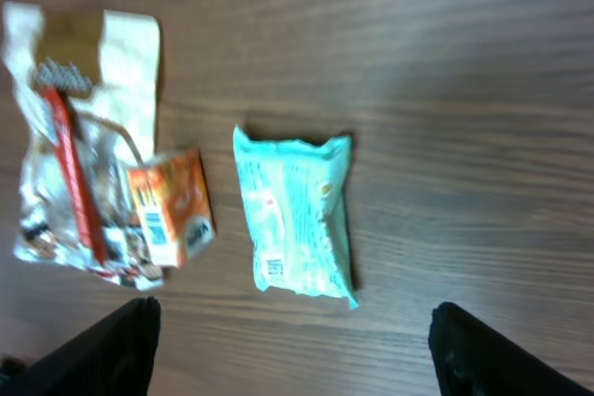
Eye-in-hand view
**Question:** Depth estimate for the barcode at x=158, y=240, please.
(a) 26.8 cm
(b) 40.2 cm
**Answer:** (a)

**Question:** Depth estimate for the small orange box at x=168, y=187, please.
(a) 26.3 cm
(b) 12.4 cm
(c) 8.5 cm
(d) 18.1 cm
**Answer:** (a)

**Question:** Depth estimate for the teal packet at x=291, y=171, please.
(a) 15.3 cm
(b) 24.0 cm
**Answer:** (b)

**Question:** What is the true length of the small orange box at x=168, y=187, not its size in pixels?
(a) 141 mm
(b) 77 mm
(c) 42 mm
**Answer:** (b)

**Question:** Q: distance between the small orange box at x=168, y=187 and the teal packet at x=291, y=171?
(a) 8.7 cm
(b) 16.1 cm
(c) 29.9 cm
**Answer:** (a)

